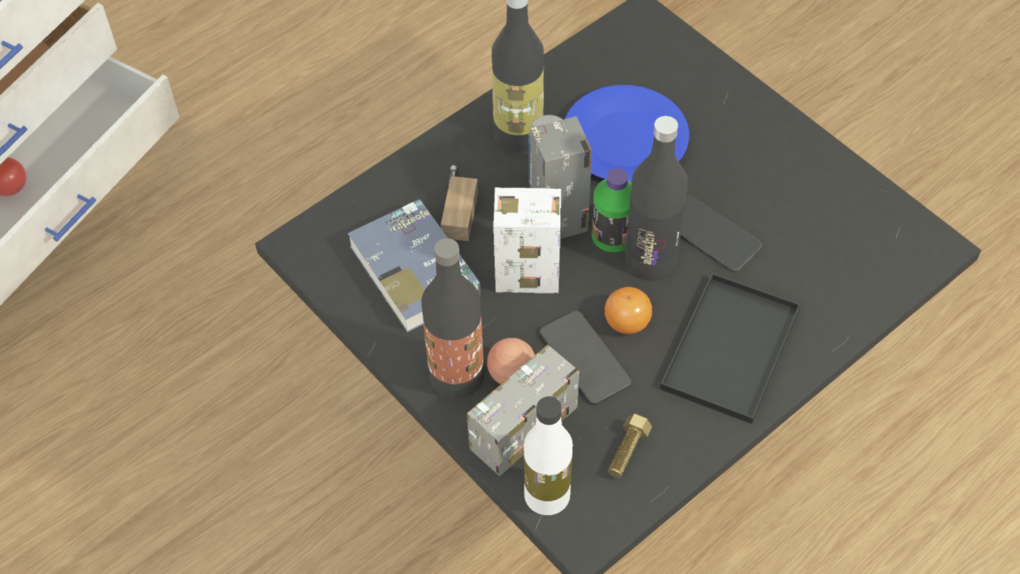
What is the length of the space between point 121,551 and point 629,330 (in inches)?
41.88

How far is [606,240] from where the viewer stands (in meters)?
2.156

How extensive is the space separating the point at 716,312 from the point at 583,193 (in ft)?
0.833

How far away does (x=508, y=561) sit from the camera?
100.73 inches

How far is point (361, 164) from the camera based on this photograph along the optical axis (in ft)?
10.034

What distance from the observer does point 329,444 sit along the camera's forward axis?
2.692 m

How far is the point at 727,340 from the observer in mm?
2085

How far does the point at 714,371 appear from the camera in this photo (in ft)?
6.745

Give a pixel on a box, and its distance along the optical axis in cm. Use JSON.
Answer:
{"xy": [563, 170], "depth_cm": 205.9}

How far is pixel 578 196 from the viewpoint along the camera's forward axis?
2.120m

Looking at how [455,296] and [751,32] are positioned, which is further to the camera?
[751,32]

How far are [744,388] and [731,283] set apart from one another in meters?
0.172

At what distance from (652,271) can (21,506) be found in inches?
49.22

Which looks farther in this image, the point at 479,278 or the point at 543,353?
the point at 479,278

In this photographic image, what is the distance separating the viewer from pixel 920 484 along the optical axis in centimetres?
263.3

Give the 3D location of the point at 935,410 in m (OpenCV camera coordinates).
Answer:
(0.780, 0.227, 2.716)

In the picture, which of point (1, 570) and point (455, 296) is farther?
point (1, 570)

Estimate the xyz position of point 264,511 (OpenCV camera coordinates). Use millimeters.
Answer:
(-434, 396, 2618)

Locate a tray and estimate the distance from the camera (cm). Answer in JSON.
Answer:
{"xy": [731, 347], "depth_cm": 207.8}
